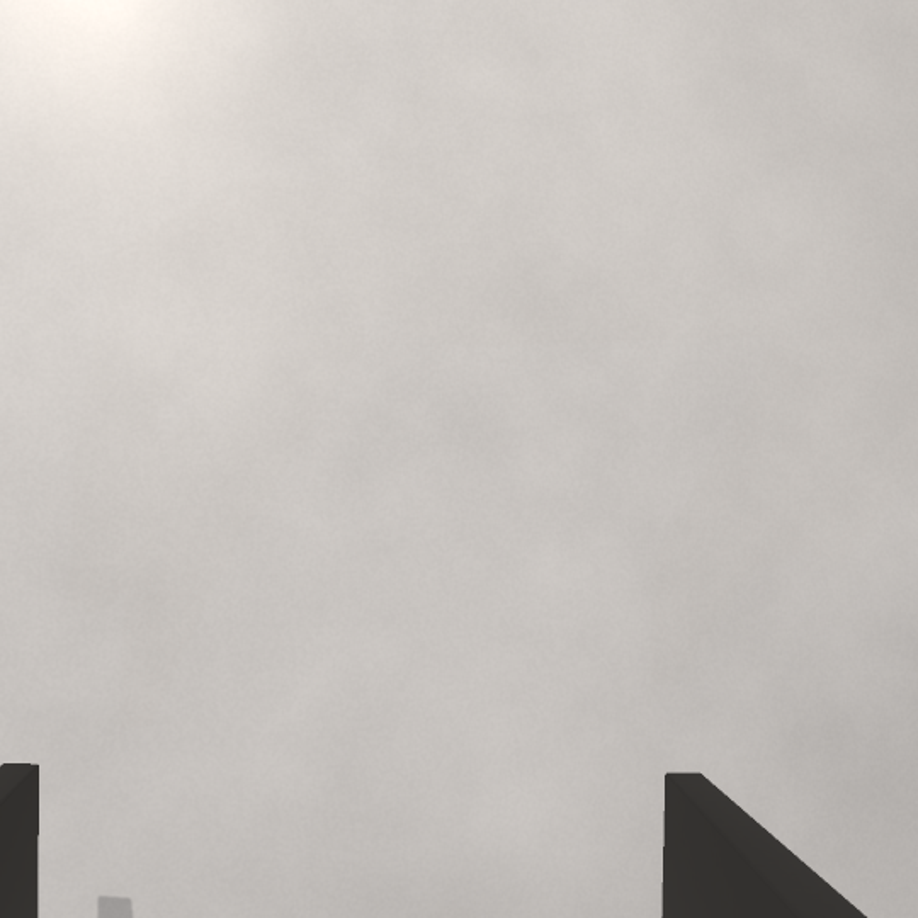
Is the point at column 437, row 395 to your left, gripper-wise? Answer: No
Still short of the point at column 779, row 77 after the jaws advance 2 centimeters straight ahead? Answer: Yes
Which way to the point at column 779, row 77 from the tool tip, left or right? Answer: Right
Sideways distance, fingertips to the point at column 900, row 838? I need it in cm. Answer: Right by 11.0 centimeters
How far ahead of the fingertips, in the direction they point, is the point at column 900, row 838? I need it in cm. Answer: Around 5.0 centimeters
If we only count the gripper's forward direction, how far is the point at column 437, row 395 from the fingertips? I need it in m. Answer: Around 0.044 meters
